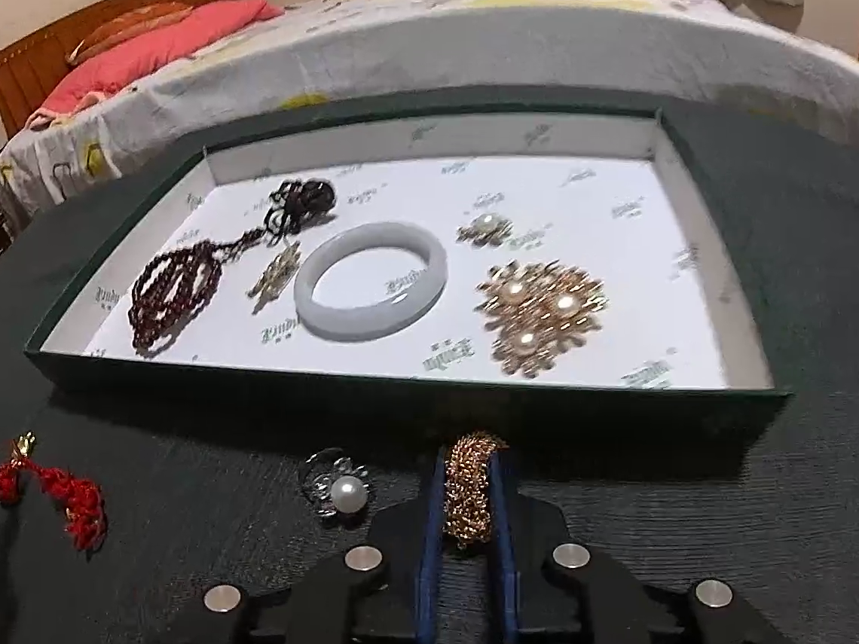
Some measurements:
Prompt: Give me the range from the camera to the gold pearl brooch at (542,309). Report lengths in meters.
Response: I'd say 0.165 meters.

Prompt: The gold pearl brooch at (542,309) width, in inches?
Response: Around 1.8 inches, I'd say.

